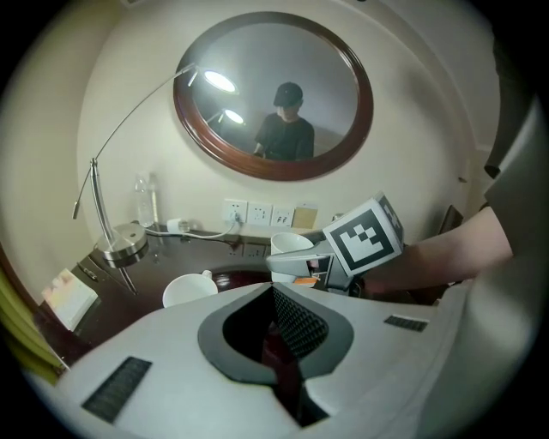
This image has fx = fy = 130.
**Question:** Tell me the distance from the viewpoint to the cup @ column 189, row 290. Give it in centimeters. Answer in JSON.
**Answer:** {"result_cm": 18.2}

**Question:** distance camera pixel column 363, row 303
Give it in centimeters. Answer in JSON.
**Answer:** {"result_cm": 6.3}

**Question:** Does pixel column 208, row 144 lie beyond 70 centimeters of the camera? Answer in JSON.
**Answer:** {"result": false}

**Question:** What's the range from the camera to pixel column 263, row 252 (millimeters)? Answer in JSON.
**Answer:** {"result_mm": 450}

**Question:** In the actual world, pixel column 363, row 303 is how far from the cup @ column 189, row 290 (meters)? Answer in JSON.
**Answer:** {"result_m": 0.242}

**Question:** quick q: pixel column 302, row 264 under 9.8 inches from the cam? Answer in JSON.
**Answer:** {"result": true}

